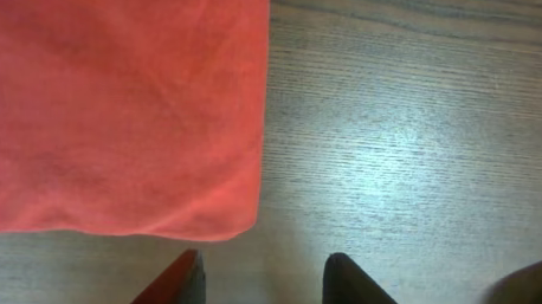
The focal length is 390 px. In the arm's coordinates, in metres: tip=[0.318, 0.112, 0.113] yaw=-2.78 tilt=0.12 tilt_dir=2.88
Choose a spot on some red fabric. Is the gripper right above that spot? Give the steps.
Red fabric: at (78, 25)
Going straight down, the gripper lands at: (242, 87)
Gap right in the picture ~ -0.076 m
Gap up in the picture ~ 0.034 m
Picture right, in the arm's axes = (cos(yaw), sin(yaw)) = (cos(-2.78), sin(-2.78)) = (-0.935, -0.354)
Picture up, in the arm's axes = (-sin(yaw), cos(yaw)) = (0.354, -0.935)
Move = gap right * picture right + gap up * picture up = -0.076 * (-0.935, -0.354) + 0.034 * (0.354, -0.935) = (0.083, -0.005) m
New position = tip + move = (0.318, 0.112) + (0.083, -0.005) = (0.401, 0.107) m
Distance to move = sqrt(0.083**2 + (-0.005)**2) = 0.083 m
Lined up (within 0.02 m)? 0.083 >= 0.02, so no
